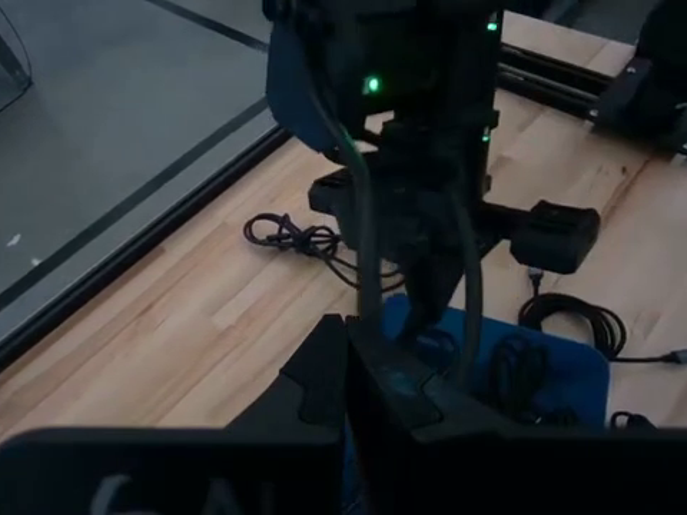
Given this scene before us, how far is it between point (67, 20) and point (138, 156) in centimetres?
138.4

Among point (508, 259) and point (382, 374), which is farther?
point (508, 259)

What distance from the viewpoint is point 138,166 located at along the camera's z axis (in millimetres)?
1852

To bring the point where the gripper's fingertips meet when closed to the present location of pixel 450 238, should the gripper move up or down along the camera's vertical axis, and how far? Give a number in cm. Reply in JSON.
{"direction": "up", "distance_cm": 3.1}

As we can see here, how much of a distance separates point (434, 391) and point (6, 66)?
9.484ft

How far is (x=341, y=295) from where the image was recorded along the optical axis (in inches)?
20.05

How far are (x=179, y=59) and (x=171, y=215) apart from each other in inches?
80.43

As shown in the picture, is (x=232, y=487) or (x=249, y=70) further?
(x=249, y=70)

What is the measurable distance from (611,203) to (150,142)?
1838mm

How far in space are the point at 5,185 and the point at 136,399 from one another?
6.201 ft

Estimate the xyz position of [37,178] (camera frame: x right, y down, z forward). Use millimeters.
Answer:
(-1284, -335, 1839)

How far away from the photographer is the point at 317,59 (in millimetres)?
207

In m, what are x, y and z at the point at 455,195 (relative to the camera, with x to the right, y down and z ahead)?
(0.057, -0.032, 0.245)

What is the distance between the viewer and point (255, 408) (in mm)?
63

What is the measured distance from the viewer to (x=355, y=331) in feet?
0.312

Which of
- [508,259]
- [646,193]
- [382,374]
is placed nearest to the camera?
[382,374]

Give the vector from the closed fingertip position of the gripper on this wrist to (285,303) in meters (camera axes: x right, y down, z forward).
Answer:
(-0.065, 0.031, 0.396)

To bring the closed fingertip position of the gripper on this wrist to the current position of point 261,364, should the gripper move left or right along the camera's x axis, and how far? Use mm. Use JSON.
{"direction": "left", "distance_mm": 86}

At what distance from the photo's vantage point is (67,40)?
2.442 meters

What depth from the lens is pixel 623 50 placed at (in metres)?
0.721

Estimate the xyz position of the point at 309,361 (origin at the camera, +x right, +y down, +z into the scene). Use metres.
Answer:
(-0.006, 0.018, 0.079)

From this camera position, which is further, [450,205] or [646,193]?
[646,193]

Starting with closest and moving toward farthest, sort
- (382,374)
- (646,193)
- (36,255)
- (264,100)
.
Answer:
(382,374) < (646,193) < (36,255) < (264,100)

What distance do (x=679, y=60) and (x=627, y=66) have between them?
0.486 ft

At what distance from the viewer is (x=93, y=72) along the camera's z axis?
225.8cm

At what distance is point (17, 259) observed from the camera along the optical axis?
63.21 inches

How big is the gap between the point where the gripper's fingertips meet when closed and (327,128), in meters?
0.129
